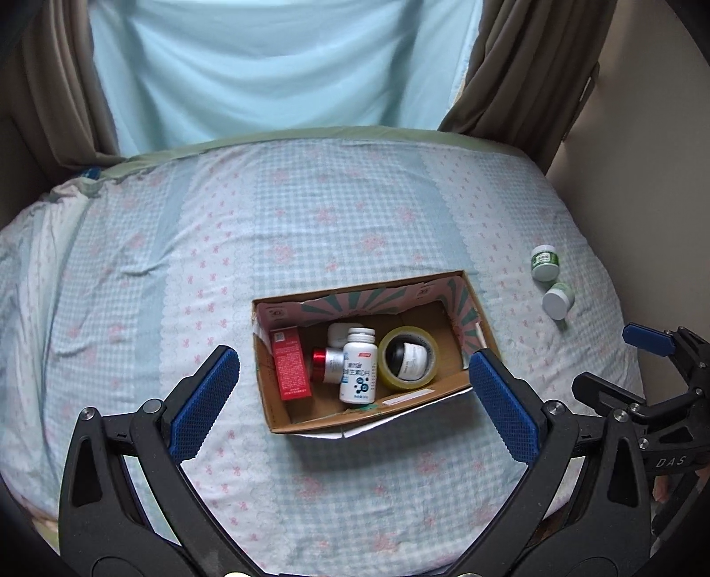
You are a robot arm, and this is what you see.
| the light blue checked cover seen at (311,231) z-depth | 521 mm. |
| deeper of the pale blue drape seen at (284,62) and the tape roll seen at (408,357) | The pale blue drape. |
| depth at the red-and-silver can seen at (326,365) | 351 mm. |
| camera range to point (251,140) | 640 mm. |
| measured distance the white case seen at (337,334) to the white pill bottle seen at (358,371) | 79 mm. |
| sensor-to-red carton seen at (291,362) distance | 357 mm. |
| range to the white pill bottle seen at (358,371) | 350 mm. |
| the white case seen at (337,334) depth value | 413 mm. |
